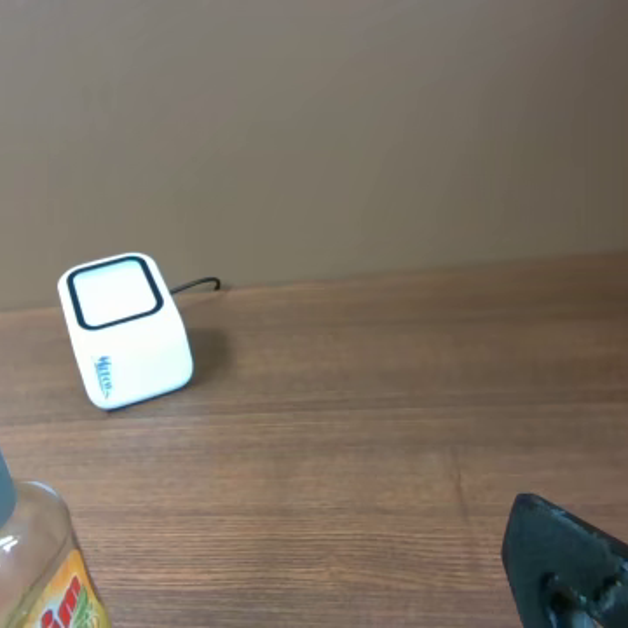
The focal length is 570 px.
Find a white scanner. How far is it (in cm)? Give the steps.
Position in the image: (126, 330)
Edge pixels: (71, 345), (178, 312)
Apparent size = sqrt((178 - 71)^2 + (345 - 312)^2) = 112 px
Actual size: about 9.0 cm
Distance from the camera = focal length * actual size / apparent size = 570 * 9.0 / 112 = 45.8 cm
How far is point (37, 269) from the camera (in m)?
0.653
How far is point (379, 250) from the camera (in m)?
0.597
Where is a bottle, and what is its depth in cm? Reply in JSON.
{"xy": [21, 585], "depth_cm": 16.9}
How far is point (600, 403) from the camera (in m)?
0.375
